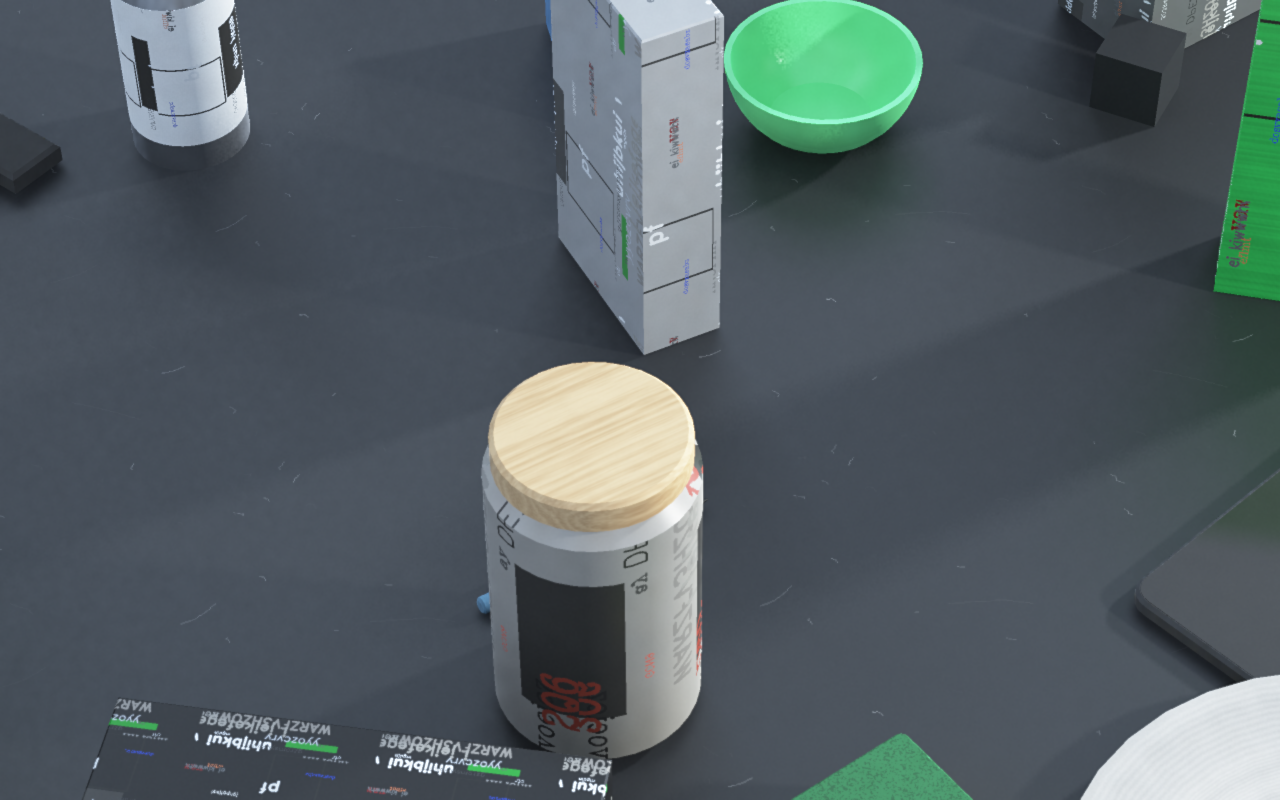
1. Estimate the true distance between the bowl @ (822, 73) and the surface at (1240, 690). Roughly is fine.
0.4 m
2. how far is it the surface at (162, 797) to the box @ (642, 158)
Roughly is fine.
0.3 m
3. Say the depth of the cube @ (1137, 70). Roughly is fine.
1.4 m
4. What is the depth value of the bowl @ (822, 73)? Roughly is fine.
1.5 m
5. how far is it the jar @ (594, 559) to the cube @ (1137, 70)
Roughly is fine.
0.5 m
6. Is the box @ (642, 158) or is the surface at (162, 797) the farther one from the camera?
The box @ (642, 158)
